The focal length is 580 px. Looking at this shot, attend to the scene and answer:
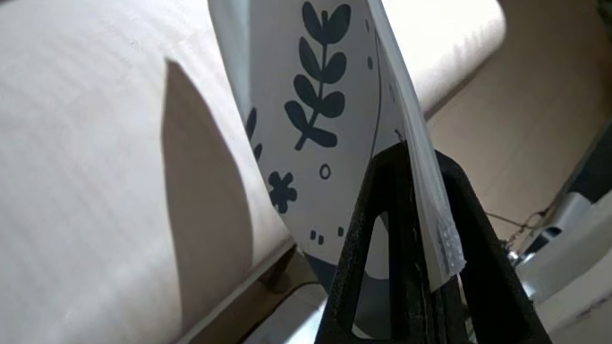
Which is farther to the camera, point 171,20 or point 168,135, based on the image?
point 171,20

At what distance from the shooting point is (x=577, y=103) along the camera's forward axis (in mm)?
1603

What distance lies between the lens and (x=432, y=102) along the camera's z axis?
41.9cm

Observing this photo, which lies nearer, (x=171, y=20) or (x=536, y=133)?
(x=171, y=20)

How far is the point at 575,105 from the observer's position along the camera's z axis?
1.592m

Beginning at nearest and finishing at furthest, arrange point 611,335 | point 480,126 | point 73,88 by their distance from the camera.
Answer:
point 611,335
point 73,88
point 480,126

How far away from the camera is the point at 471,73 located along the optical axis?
46.3 centimetres

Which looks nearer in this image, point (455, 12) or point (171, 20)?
point (171, 20)

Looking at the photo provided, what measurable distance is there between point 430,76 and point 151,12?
7.54 inches

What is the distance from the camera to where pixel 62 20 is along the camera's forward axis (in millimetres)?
349

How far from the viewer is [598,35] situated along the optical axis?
1.785 metres

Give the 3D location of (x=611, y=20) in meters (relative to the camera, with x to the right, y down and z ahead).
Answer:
(0.976, -0.484, 1.785)

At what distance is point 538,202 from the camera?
1.379m

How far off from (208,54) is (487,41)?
9.09 inches

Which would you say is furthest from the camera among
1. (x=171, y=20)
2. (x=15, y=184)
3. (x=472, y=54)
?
(x=472, y=54)

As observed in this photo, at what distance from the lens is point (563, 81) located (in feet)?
5.341

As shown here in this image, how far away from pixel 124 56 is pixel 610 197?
300 millimetres

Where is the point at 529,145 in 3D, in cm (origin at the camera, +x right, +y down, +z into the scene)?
(58.0, -7.0, 146.9)

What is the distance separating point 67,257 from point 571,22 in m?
1.842

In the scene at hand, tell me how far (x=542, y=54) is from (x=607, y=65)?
0.795 feet

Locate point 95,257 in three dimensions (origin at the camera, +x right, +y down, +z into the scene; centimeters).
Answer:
(-9.8, 4.1, 28.6)

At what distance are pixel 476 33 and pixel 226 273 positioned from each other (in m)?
0.279

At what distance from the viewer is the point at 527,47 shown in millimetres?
1653
